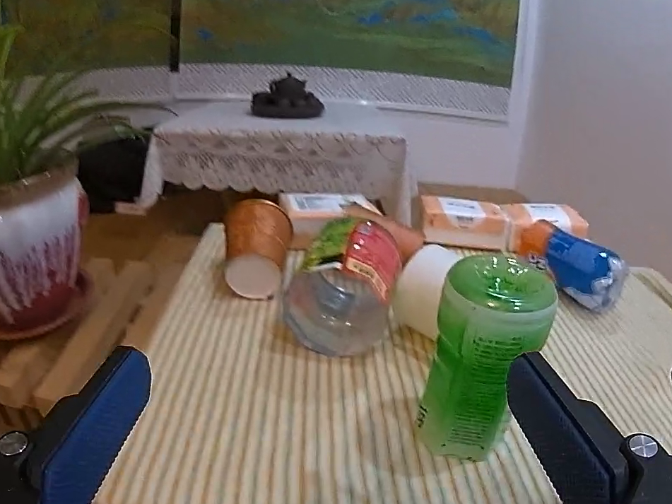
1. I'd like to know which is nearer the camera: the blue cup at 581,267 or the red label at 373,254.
I'd say the red label.
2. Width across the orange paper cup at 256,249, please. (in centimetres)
Approximately 6.0 cm.
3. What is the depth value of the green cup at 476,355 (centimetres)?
Approximately 21.1 cm.
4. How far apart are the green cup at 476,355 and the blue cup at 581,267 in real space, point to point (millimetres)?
About 273 mm.
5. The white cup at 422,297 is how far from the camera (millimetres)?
Somewhere near 336 mm.
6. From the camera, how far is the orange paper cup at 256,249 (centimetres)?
It's 38.9 cm away.
